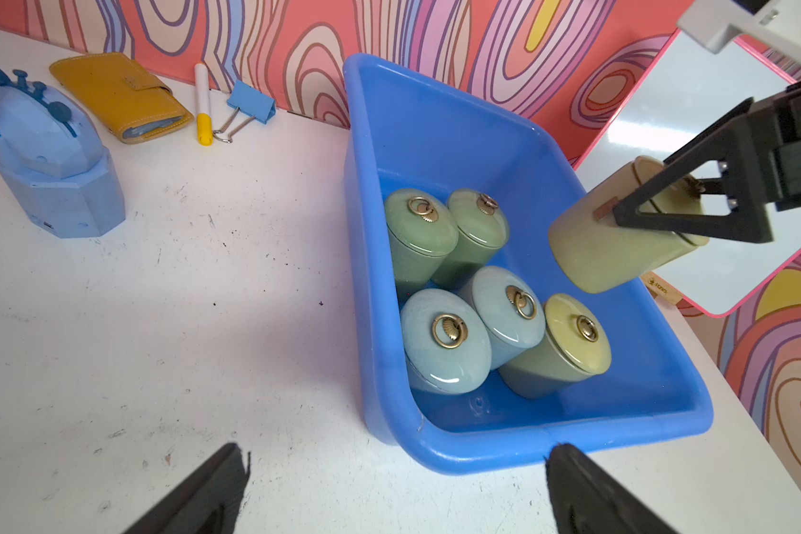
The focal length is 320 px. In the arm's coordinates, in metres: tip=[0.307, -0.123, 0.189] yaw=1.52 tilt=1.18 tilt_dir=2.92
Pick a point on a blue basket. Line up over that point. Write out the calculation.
Blue basket: pixel (433, 139)
Where the gripper would land: (296, 515)
Offset right in the image: about 0.097 m
Offset up in the image: about 0.394 m
Image right, in the arm's axes = (cos(yaw), sin(yaw)) = (cos(1.52), sin(1.52)) = (0.051, 0.999)
Image up, in the arm's axes = (-sin(yaw), cos(yaw)) = (-0.999, 0.051)
Move = offset right * image right + offset up * image up = 0.097 * (0.051, 0.999) + 0.394 * (-0.999, 0.051) = (-0.389, 0.117) m
Target = tip + move = (0.307, -0.123) + (-0.389, 0.117) = (-0.082, -0.006) m
Distance to move = sqrt((-0.389)^2 + 0.117^2) = 0.406 m
Lined up before the move (within 0.02 m)? 0.406 >= 0.02, so no
